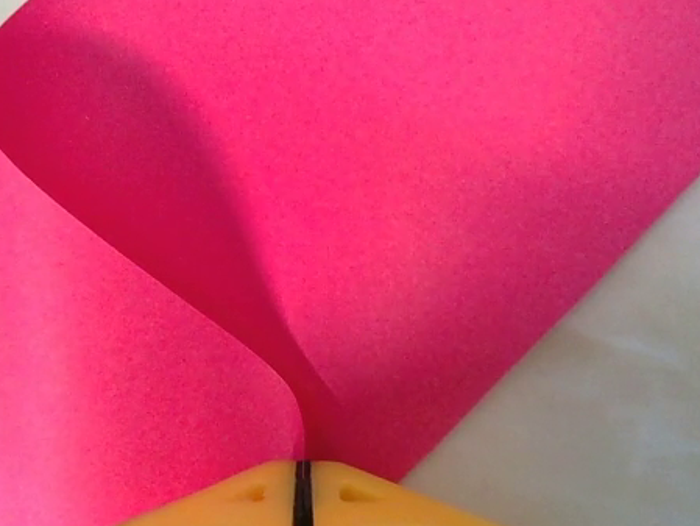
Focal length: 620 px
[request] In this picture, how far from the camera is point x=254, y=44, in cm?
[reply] Its depth is about 9.1 cm.
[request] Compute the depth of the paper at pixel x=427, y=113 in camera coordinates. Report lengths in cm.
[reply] Approximately 8.6 cm.
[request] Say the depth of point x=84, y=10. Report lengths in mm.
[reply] 98 mm from the camera.
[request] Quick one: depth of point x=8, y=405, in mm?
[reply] Close to 106 mm.
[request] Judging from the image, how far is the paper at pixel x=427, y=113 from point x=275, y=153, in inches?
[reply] Roughly 0.9 in.
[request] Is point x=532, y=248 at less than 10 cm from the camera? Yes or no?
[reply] yes
